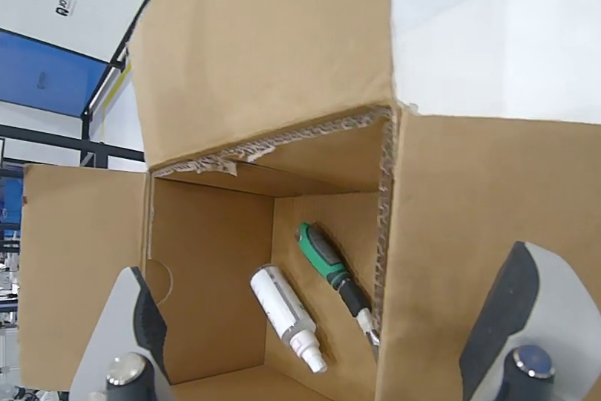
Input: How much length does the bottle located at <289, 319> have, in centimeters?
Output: It comes to about 13.1 cm.
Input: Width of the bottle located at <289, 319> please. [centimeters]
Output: I'd say 3.8 cm.
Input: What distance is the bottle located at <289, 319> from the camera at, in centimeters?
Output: The camera is 38.9 cm from the bottle located at <289, 319>.
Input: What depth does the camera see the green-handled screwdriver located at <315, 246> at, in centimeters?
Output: It's roughly 36.7 cm from the lens.
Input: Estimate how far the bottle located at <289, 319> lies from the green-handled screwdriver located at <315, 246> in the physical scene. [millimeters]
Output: I'd say 86 mm.
